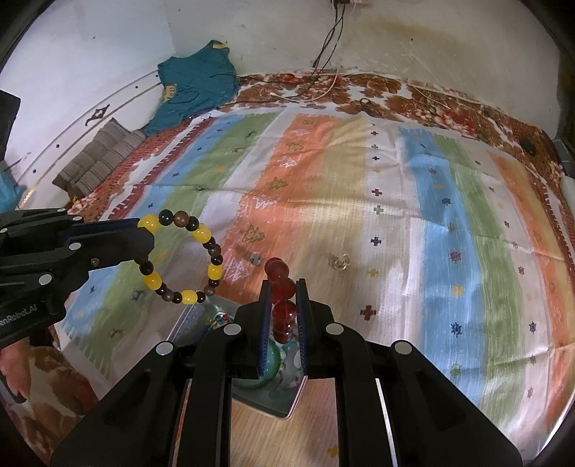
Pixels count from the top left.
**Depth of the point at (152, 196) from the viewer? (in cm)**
Approximately 44.9 cm.

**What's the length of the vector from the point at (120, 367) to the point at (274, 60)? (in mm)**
Approximately 1202 mm.

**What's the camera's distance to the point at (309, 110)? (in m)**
Approximately 0.630 m.

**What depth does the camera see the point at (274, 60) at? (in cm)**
Approximately 81.0 cm.

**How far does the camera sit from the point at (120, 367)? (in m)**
Approximately 0.199 m.

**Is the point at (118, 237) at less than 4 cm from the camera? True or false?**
False.

